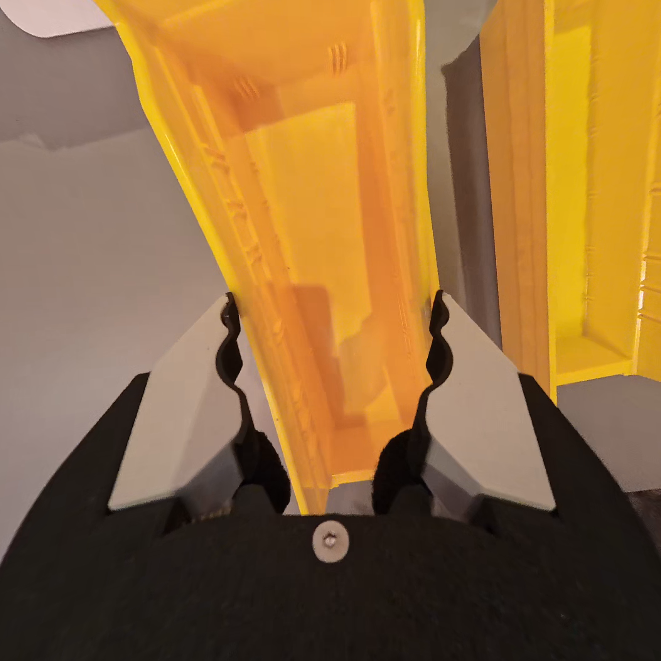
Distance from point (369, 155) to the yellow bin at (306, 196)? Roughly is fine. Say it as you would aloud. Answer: five centimetres
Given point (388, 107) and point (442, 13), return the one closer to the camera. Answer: point (388, 107)
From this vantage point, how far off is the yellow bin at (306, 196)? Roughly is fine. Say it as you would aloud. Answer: twenty-two centimetres
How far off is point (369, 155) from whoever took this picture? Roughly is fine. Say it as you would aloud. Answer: twenty-one centimetres
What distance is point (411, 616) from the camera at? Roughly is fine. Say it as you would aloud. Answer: four centimetres
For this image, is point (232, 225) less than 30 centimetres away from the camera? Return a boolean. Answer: true
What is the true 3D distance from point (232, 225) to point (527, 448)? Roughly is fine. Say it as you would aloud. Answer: fifteen centimetres
